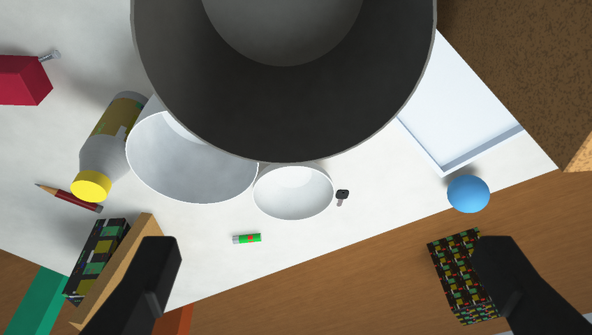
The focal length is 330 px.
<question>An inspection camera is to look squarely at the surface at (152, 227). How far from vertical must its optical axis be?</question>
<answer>76 deg.</answer>
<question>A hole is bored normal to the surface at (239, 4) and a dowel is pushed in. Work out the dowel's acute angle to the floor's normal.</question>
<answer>0 deg.</answer>
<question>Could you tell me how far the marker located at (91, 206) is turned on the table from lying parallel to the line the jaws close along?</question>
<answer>42 deg.</answer>
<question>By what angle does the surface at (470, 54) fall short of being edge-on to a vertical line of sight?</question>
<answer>0 deg.</answer>
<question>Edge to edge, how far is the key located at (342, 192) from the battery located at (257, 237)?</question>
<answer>0.146 meters.</answer>
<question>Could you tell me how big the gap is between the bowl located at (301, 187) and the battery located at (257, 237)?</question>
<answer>0.103 meters.</answer>
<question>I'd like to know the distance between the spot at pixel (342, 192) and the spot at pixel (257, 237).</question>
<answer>0.172 meters.</answer>
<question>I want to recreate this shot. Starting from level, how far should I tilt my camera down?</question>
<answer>46 deg.</answer>
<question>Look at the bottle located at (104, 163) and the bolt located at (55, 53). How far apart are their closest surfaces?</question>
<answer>0.061 meters.</answer>
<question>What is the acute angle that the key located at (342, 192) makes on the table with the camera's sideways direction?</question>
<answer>83 deg.</answer>
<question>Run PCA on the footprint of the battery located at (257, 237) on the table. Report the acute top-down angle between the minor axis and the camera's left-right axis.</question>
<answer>86 deg.</answer>
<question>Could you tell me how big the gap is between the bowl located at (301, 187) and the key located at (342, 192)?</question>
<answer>0.037 meters.</answer>
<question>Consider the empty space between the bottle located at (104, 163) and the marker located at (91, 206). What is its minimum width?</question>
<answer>0.177 meters.</answer>
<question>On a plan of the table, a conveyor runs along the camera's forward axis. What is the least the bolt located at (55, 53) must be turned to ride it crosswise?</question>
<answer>16 deg.</answer>
